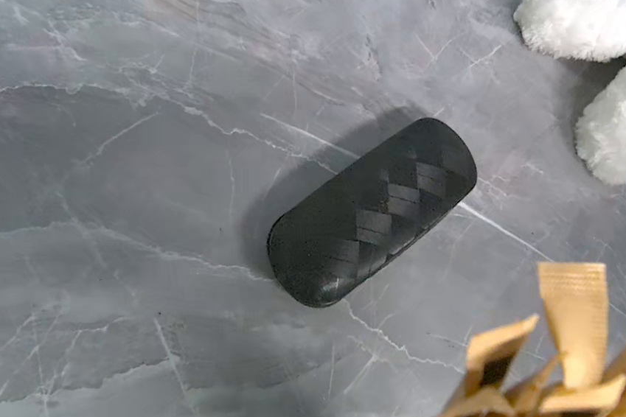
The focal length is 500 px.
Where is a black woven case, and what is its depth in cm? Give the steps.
Location: (389, 196)
Edges: (340, 171), (401, 252)
Apparent size = √((401 - 340)² + (252 - 171)²) = 101 px
Physical size ≈ 5.8 cm
Distance = focal length · physical size / apparent size = 500 · 5.8 / 101 = 28.7 cm
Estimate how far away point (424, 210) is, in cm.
30.6
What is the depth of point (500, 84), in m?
0.432
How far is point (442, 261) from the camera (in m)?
0.346
